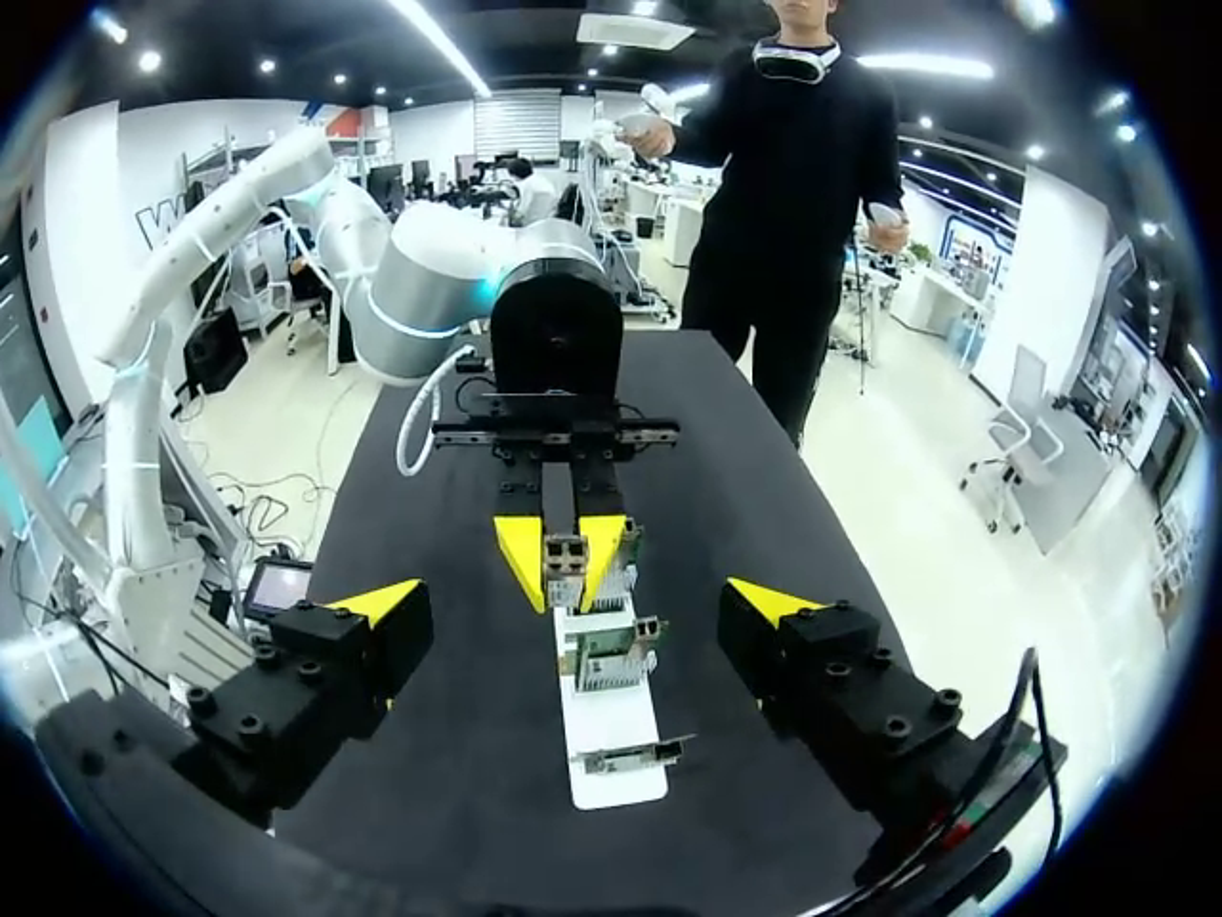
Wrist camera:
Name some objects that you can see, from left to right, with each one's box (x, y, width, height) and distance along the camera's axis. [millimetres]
- black tablet device: [244, 556, 69, 67], 741 mm
- black office chair: [286, 233, 46, 122], 2264 mm

